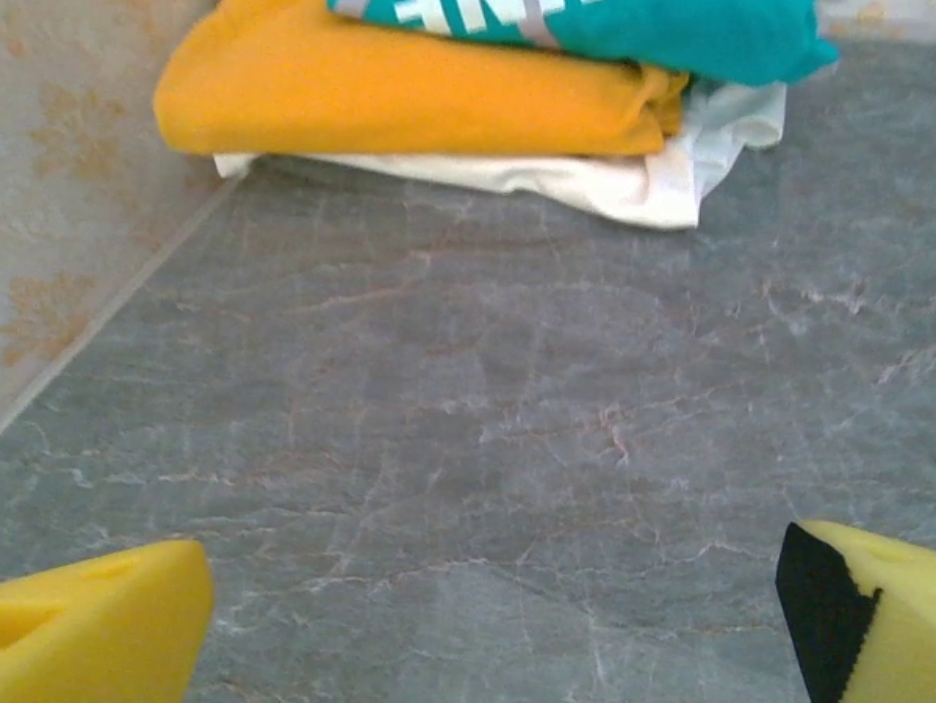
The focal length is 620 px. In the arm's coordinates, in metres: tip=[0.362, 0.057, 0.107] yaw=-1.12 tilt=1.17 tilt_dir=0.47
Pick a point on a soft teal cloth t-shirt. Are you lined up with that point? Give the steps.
Soft teal cloth t-shirt: pixel (719, 14)
Going straight down, the gripper lands at: (516, 687)
Gap right in the image ≈ 0.093 m
Gap up in the image ≈ 0.223 m
Image right, in the arm's axes = (cos(yaw), sin(yaw)) = (cos(-1.12), sin(-1.12)) = (0.436, -0.900)
Image up, in the arm's axes = (-sin(yaw), cos(yaw)) = (0.900, 0.436)
Move = gap right × image right + gap up × image up = 0.093 × (0.436, -0.900) + 0.223 × (0.900, 0.436) = (0.241, 0.014) m
Target = tip + move = (0.362, 0.057) + (0.241, 0.014) = (0.603, 0.071) m
Length of the move = √(0.241² + 0.014²) = 0.241 m
Lined up (within 0.02 m)? 0.241 ≥ 0.02, so no
